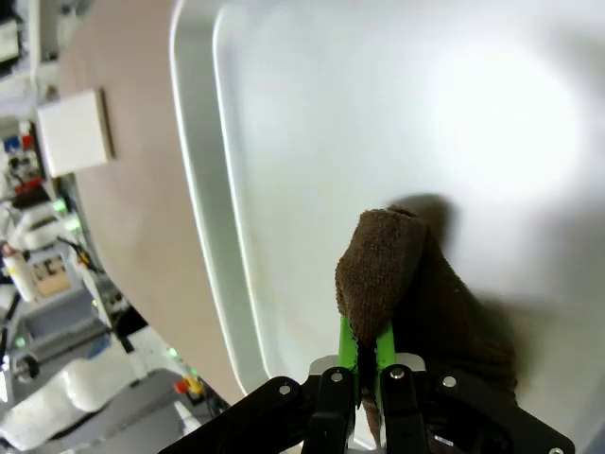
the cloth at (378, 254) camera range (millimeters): 121
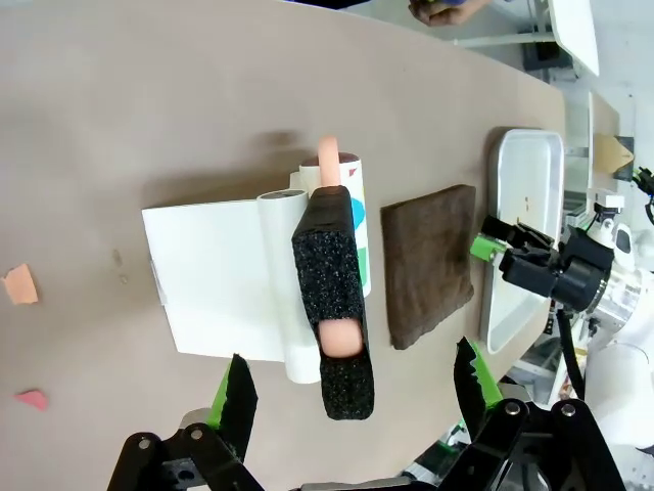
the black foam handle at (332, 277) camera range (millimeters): 117
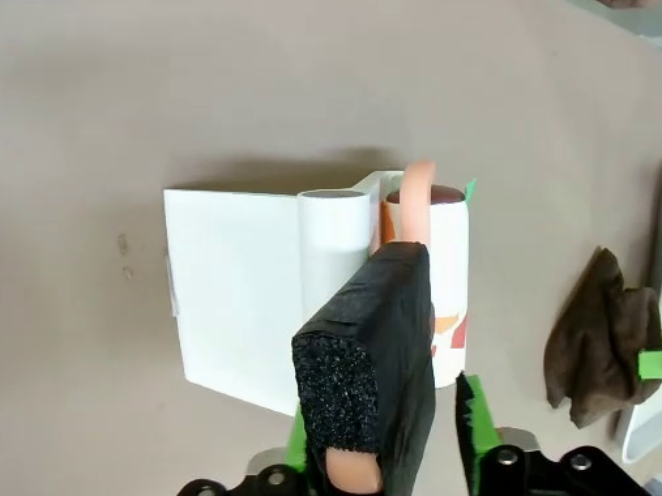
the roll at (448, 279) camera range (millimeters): 212
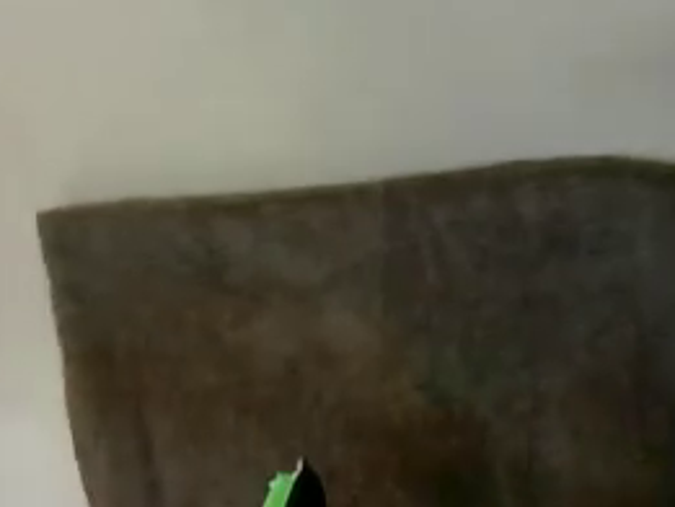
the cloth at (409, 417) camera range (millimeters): 178
